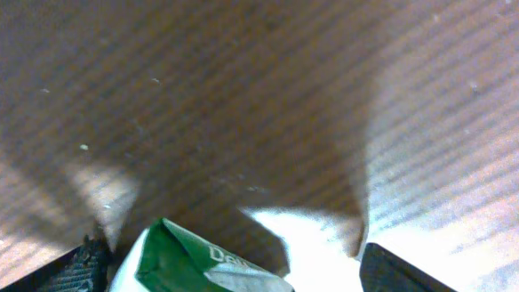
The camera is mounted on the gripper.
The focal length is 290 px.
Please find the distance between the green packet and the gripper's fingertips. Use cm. 2.7 centimeters
